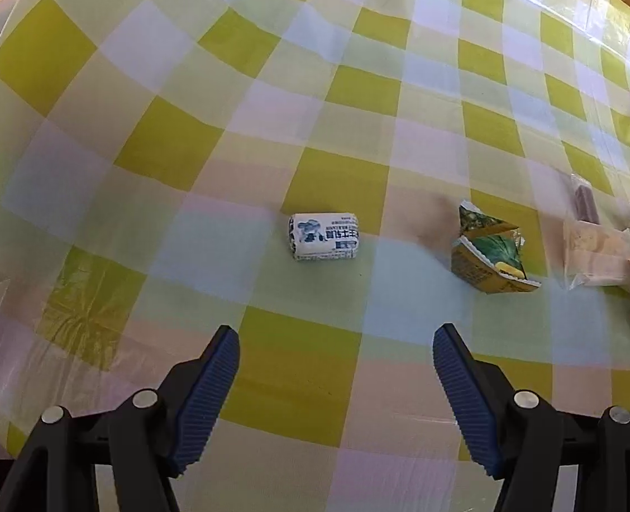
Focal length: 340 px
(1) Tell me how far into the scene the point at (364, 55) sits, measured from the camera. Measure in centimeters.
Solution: Roughly 27.4 centimeters from the viewpoint.
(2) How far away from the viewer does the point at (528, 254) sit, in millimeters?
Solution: I'd estimate 188 millimeters.
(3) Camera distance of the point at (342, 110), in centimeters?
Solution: Around 23.8 centimeters.
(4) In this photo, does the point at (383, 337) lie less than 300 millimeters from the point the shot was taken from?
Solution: Yes.
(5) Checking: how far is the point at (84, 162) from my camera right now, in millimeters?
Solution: The depth is 168 millimeters.
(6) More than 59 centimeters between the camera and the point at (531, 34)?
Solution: No.
